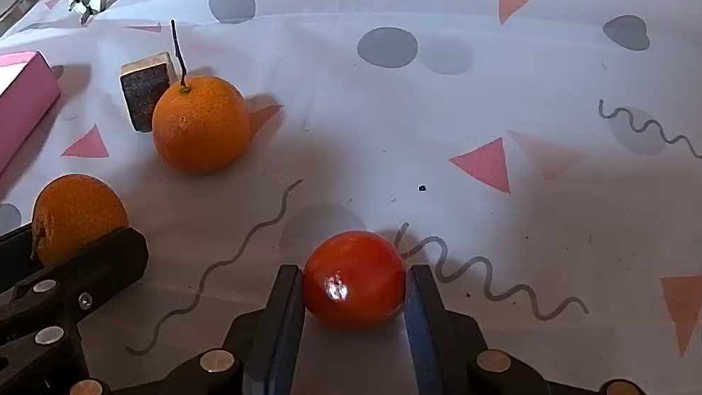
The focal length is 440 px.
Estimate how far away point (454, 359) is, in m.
0.08
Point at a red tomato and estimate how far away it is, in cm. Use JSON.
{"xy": [356, 275], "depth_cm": 11.6}
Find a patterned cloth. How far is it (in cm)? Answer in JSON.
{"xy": [653, 156], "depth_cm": 15.9}
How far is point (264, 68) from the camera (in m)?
0.22
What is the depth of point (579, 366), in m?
0.11
